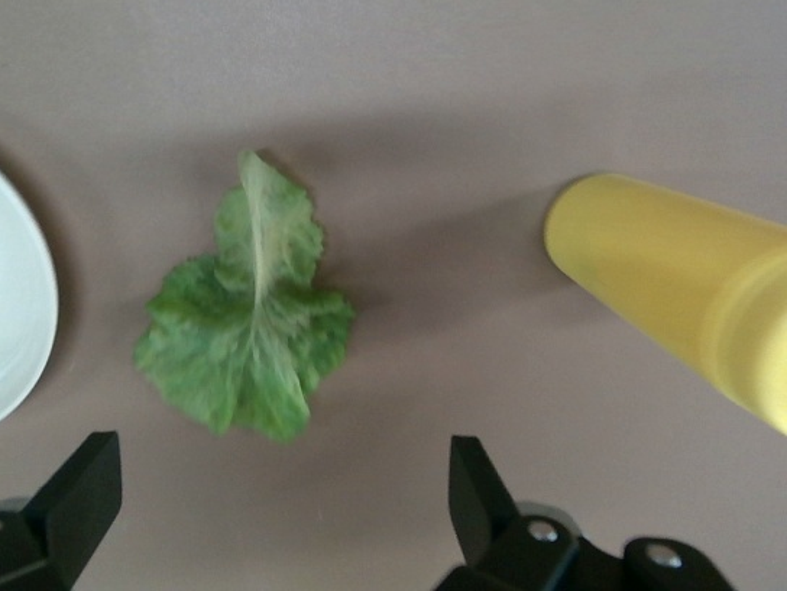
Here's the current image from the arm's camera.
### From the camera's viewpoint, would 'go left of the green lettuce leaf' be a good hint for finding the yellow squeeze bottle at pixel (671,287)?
No

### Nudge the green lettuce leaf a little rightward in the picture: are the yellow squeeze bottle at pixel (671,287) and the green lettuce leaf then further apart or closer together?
Closer together

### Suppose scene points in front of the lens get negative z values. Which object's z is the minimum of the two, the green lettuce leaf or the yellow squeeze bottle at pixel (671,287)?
The green lettuce leaf

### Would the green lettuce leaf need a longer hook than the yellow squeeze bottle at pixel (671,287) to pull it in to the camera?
Yes

